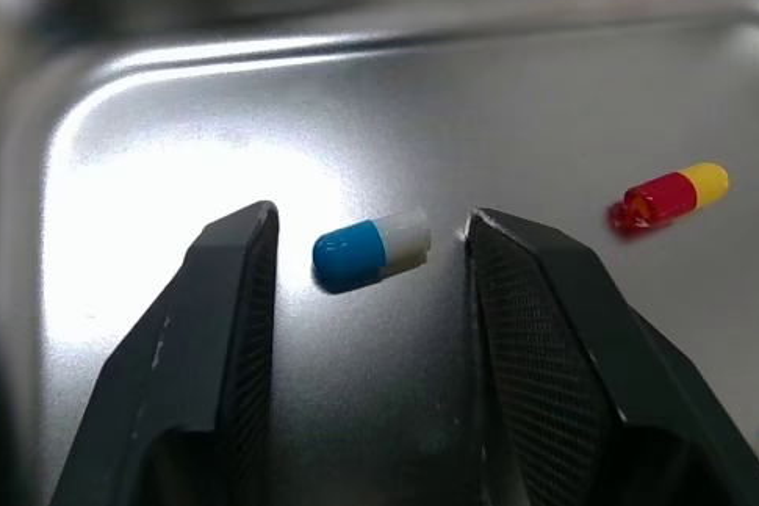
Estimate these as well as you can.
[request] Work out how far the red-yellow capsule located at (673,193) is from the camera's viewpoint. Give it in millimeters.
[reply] Looks like 107 mm.
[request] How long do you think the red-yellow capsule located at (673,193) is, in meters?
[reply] Best guess, 0.024 m.
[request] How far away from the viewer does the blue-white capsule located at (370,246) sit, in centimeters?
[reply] Close to 10.2 cm.
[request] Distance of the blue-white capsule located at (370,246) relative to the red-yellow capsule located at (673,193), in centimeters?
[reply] About 5.5 cm apart.
